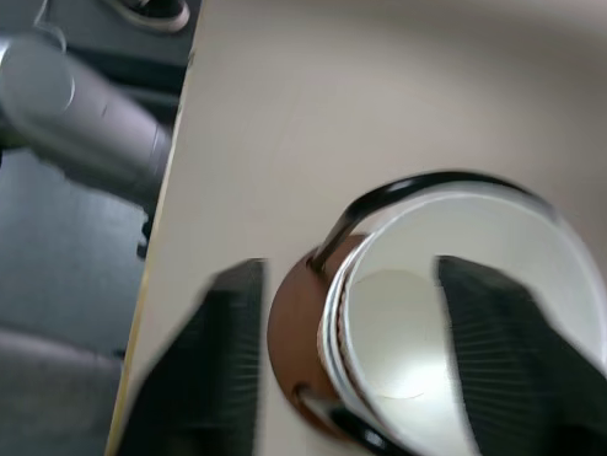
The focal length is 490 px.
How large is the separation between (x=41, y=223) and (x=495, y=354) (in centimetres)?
103.5

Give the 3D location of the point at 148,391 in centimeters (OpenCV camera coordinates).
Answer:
(-2.0, 2.2, 6.4)

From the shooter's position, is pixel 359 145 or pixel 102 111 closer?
pixel 359 145

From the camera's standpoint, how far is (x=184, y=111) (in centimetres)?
27.1

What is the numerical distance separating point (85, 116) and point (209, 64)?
0.143 meters

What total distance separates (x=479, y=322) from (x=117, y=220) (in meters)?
0.985

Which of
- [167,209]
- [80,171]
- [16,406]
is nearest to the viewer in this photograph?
[167,209]

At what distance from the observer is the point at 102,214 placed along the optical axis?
0.974 metres

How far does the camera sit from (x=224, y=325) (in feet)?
0.242

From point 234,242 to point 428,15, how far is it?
0.625 feet

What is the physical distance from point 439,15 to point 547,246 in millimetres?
224

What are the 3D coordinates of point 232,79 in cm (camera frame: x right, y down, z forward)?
(-4.1, -8.6, 27.9)

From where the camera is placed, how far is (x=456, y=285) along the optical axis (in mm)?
90

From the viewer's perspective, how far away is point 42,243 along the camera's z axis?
3.093 feet

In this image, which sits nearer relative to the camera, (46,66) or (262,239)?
(262,239)

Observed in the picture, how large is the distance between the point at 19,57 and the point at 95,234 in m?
0.670

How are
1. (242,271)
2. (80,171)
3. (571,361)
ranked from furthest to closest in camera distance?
(80,171), (242,271), (571,361)

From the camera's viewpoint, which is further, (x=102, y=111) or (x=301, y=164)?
(x=102, y=111)

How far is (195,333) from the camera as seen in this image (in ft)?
0.233

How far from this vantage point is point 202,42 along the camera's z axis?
282 mm

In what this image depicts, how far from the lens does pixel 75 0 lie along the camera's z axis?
105.8cm

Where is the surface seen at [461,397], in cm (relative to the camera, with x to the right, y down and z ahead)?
(2.7, 2.9, 8.4)

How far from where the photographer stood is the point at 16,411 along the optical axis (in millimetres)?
328
